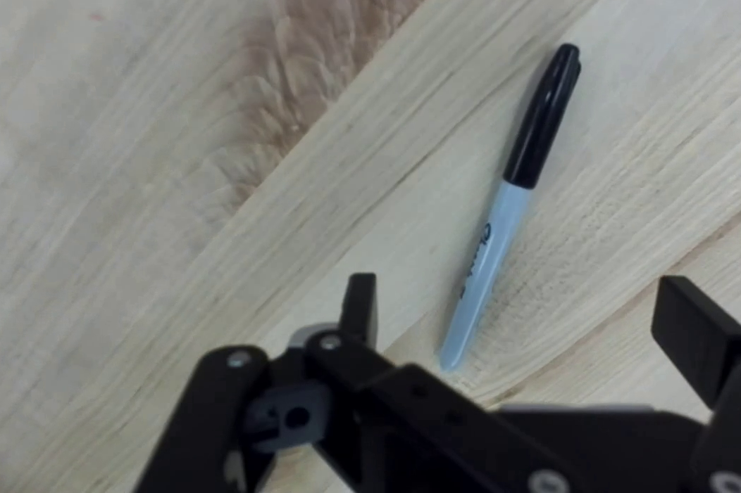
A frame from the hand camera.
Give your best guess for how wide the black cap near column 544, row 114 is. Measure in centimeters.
1.2

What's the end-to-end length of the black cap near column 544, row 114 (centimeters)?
5.0

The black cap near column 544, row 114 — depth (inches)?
7.1

